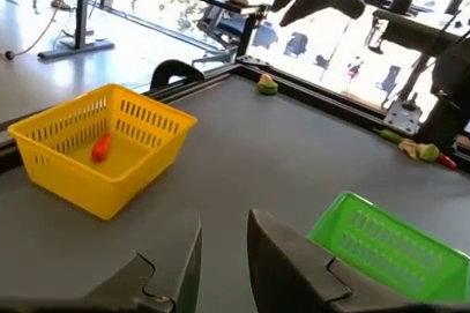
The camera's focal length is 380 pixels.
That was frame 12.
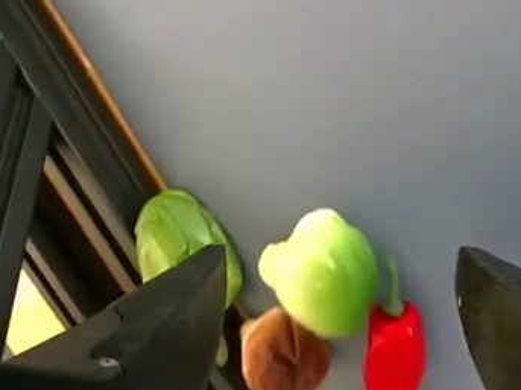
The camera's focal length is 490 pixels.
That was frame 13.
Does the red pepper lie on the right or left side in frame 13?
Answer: Right
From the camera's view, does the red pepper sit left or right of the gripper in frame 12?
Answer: Left
